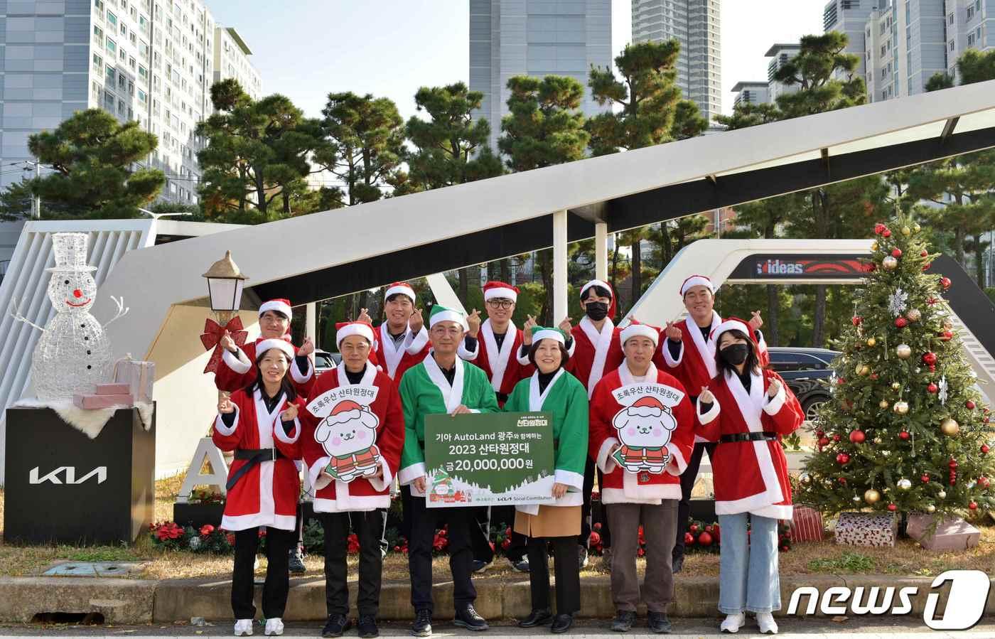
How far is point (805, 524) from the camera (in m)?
6.789
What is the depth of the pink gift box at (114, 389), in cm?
664.5
